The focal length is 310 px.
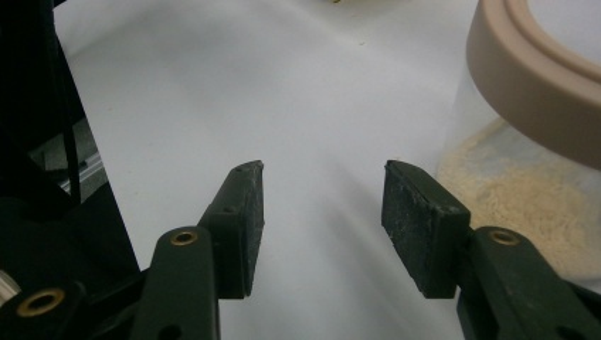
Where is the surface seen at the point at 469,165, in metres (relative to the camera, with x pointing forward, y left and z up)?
(0.149, -0.083, 0.002)

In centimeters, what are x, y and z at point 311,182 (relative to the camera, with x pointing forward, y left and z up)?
(16.8, -0.6, -0.7)

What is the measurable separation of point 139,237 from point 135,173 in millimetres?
50

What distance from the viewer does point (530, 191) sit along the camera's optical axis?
136 millimetres

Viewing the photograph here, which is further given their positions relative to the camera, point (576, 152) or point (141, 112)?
point (141, 112)

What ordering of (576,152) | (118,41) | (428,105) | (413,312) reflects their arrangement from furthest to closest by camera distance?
(118,41) > (428,105) > (413,312) > (576,152)

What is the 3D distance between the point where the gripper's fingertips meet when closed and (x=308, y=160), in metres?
0.064

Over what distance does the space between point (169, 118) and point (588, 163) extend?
0.229m

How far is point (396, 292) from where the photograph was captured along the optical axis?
0.129 meters

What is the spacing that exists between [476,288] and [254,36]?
0.796 feet

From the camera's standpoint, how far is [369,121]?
17.9 cm

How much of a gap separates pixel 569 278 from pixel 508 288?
0.094 meters

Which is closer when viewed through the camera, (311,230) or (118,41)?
(311,230)

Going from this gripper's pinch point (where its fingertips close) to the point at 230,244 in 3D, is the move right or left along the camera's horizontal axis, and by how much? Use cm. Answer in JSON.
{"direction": "left", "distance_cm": 2.5}

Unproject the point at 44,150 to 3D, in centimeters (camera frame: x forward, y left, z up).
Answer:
(124.5, 103.9, 7.7)

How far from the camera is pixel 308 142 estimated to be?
0.182m

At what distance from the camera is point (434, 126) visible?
16.5cm

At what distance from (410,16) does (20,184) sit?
1.424ft

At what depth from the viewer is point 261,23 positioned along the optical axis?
10.16 inches

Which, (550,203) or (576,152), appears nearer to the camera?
(576,152)

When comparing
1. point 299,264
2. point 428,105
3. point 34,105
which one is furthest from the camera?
point 34,105

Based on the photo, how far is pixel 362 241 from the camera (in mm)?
144

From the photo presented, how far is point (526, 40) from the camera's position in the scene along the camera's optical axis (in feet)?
0.215

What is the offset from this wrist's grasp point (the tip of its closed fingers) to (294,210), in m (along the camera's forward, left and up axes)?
(0.049, 0.012, -0.015)

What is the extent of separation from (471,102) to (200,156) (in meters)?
0.163

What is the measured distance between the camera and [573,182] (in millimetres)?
133

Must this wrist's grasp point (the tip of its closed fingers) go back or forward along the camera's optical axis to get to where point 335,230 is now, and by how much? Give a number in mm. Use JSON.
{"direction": "forward", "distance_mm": 38}
